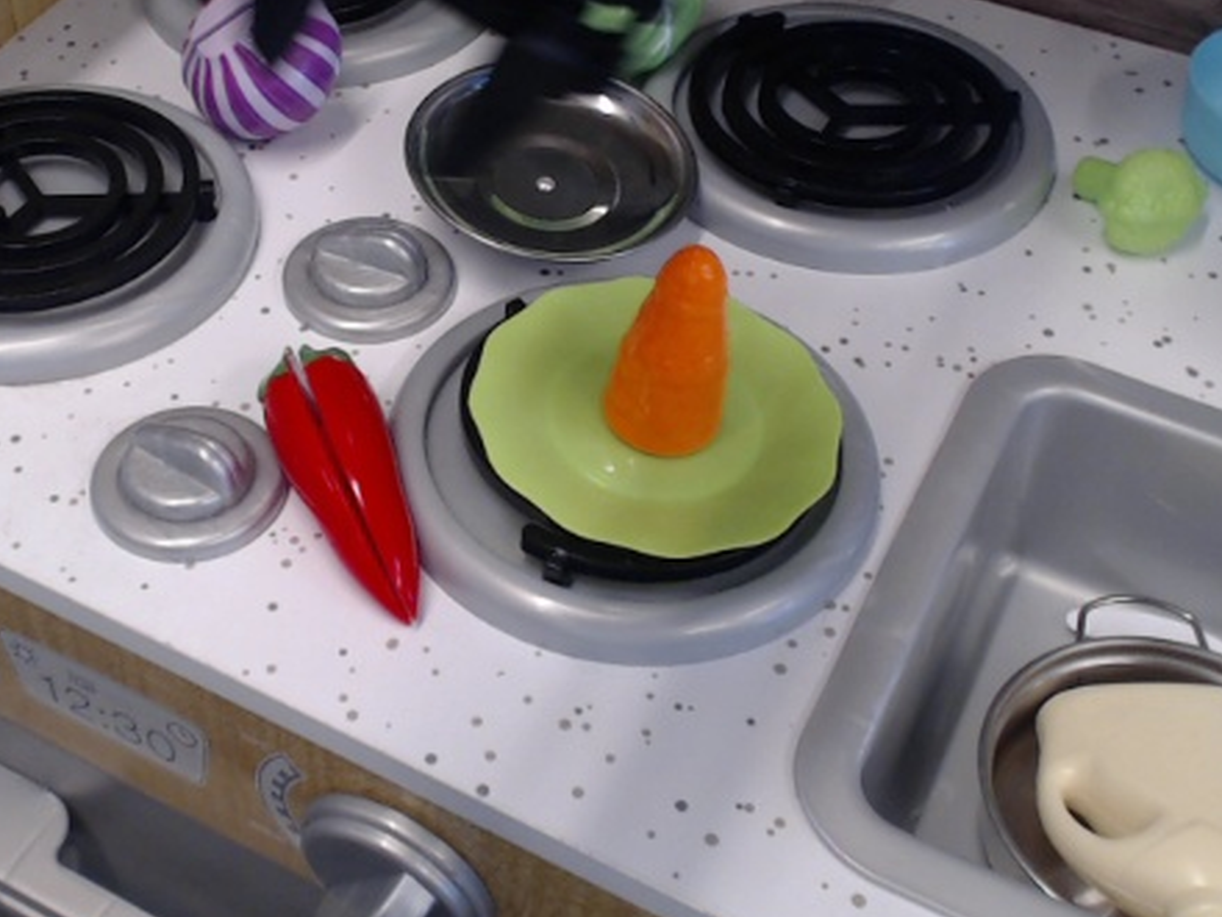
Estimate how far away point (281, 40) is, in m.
0.39
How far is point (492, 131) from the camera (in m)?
0.38
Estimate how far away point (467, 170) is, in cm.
39.0
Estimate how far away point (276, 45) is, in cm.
38.6
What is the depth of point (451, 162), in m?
0.39
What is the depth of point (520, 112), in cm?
37.1
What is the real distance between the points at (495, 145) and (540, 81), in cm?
2.3
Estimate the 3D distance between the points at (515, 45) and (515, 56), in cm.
0.3
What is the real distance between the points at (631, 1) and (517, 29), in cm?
2.5
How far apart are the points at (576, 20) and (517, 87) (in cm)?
1.9
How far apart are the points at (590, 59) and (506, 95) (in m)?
0.02
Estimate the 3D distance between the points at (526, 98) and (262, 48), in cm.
6.5
